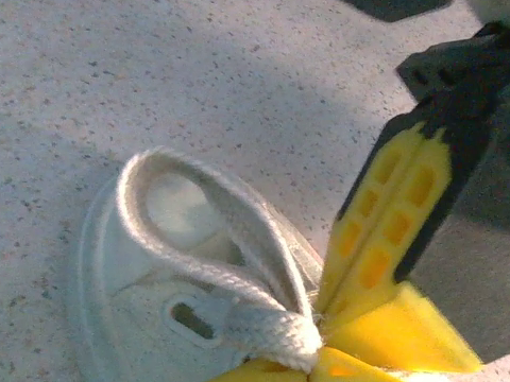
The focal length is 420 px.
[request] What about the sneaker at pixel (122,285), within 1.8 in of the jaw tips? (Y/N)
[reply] N
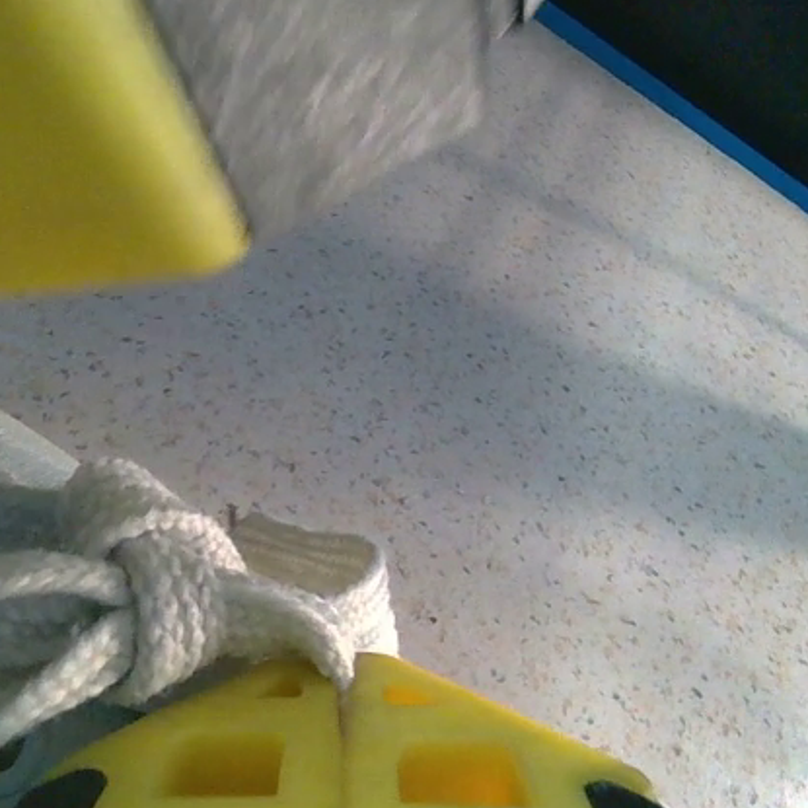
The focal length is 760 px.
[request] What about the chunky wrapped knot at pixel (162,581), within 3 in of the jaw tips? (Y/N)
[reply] Y
